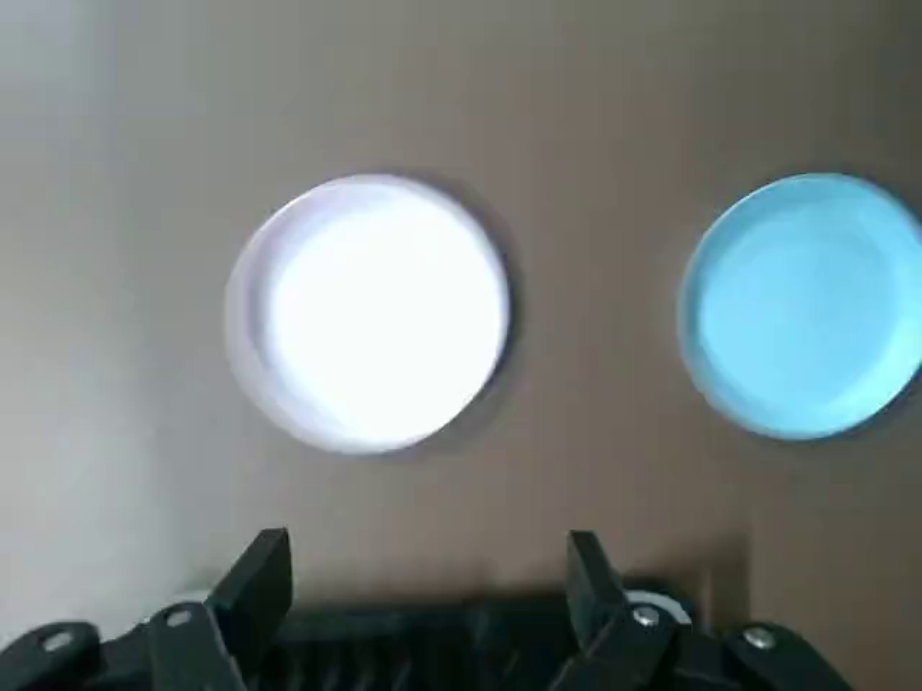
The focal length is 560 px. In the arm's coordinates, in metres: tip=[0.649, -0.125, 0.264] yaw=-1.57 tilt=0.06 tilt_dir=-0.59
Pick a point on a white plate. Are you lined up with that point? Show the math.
White plate: pixel (372, 308)
Going straight down, the gripper lands at: (441, 398)
Gap right in the image ~ -0.049 m
Gap up in the image ~ 0.066 m
Image right, in the arm's axes = (cos(yaw), sin(yaw)) = (cos(-1.57), sin(-1.57)) = (0.001, -1.000)
Image up, in the arm's axes = (-sin(yaw), cos(yaw)) = (1.000, 0.001)
Move = gap right * image right + gap up * image up = -0.049 * (0.001, -1.000) + 0.066 * (1.000, 0.001) = (0.066, 0.049) m
New position = tip + move = (0.649, -0.125) + (0.066, 0.049) = (0.715, -0.076) m
Distance to move = sqrt(0.066**2 + 0.049**2) = 0.082 m
Lined up (within 0.02 m)? 0.082 >= 0.02, so no
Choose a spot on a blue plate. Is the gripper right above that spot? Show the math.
Blue plate: pixel (806, 324)
Going straight down, the gripper lands at: (441, 398)
Gap right in the image ~ 0.272 m
Gap up in the image ~ 0.052 m
Image right, in the arm's axes = (cos(yaw), sin(yaw)) = (cos(-1.57), sin(-1.57)) = (0.001, -1.000)
Image up, in the arm's axes = (-sin(yaw), cos(yaw)) = (1.000, 0.001)
Move = gap right * image right + gap up * image up = 0.272 * (0.001, -1.000) + 0.052 * (1.000, 0.001) = (0.052, -0.272) m
New position = tip + move = (0.649, -0.125) + (0.052, -0.272) = (0.701, -0.397) m
Distance to move = sqrt(0.052**2 + (-0.272)**2) = 0.277 m
Lined up (within 0.02 m)? 0.277 >= 0.02, so no
